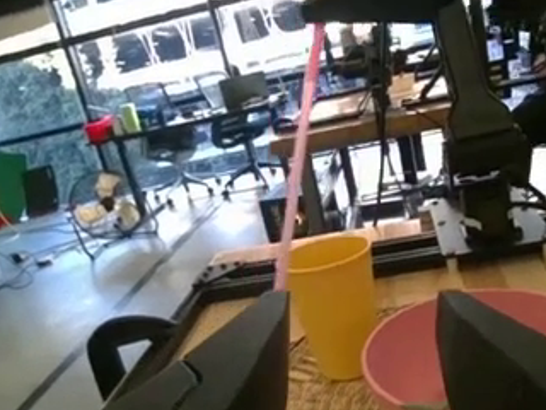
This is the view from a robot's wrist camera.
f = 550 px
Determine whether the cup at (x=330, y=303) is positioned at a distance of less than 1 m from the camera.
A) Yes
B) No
A) Yes
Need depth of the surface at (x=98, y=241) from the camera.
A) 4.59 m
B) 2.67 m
A) 4.59 m
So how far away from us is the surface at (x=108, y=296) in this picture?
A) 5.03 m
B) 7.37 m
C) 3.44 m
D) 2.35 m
C) 3.44 m
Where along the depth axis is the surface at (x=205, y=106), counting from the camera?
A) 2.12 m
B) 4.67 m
B) 4.67 m
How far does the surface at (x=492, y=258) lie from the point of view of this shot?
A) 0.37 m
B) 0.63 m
B) 0.63 m
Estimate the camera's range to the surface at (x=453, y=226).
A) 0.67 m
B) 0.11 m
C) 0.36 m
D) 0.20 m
A) 0.67 m
